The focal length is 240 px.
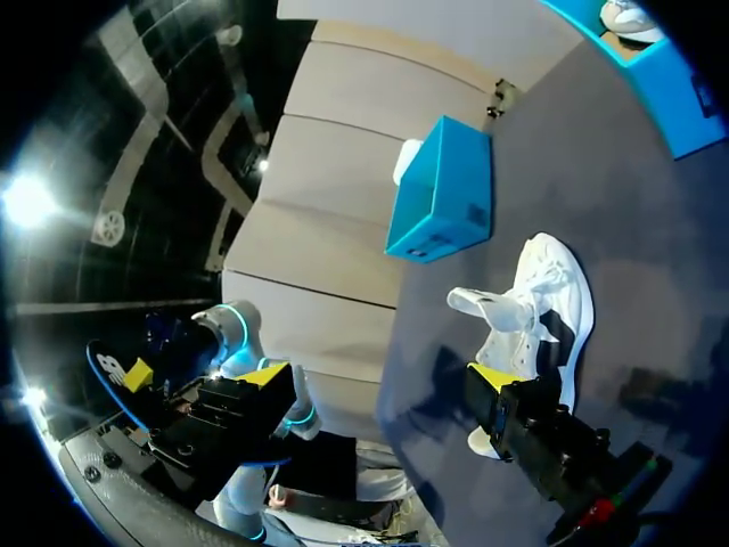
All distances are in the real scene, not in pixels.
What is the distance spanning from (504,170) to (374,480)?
1243 mm

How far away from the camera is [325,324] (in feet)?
5.750

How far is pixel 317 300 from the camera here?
1682 mm

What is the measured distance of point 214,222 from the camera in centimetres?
443.3

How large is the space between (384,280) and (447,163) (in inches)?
54.41

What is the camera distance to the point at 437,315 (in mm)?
629

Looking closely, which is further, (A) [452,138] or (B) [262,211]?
(B) [262,211]

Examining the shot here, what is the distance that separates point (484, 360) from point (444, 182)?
354 millimetres

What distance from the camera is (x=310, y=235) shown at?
1.822 metres

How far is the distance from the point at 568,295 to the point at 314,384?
2.017 meters

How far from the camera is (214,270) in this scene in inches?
192.59

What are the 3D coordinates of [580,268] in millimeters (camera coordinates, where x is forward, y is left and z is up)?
(234, -264, 16)

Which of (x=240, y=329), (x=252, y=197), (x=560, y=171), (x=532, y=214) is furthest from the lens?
(x=252, y=197)

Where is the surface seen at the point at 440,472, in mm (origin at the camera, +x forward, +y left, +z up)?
(387, -131, -417)

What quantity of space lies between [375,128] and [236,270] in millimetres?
1624

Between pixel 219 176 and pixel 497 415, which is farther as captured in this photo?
pixel 219 176

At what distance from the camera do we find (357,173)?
188.3 cm

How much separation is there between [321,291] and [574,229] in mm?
1578

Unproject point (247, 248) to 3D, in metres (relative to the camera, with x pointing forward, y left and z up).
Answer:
(1.636, 1.014, 0.242)

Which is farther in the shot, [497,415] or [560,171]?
[560,171]

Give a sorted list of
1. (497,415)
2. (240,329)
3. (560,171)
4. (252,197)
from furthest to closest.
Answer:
1. (252,197)
2. (240,329)
3. (560,171)
4. (497,415)

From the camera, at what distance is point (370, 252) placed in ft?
6.170

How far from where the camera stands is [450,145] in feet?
1.526
